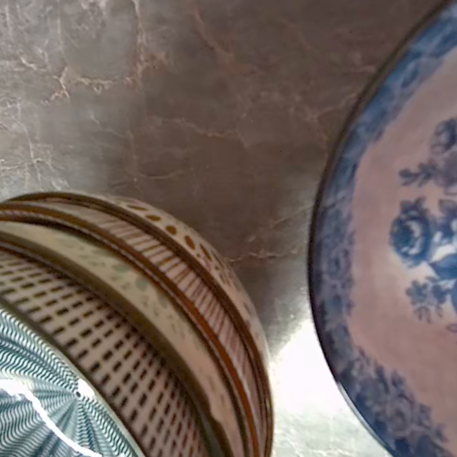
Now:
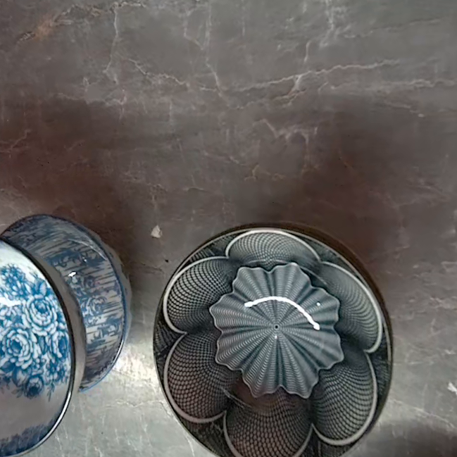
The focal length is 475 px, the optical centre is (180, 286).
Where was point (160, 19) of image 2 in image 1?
out of view
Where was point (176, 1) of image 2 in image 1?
out of view
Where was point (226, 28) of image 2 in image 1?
out of view
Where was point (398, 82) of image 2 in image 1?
out of view
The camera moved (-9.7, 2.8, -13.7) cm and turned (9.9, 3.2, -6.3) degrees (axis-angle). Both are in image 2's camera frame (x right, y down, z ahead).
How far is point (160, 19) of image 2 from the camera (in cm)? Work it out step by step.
In image 1: out of view, so can't triangulate
Estimated depth ≈ 32.7 cm
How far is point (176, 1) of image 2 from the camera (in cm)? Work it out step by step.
In image 1: out of view, so can't triangulate
Estimated depth ≈ 32.1 cm
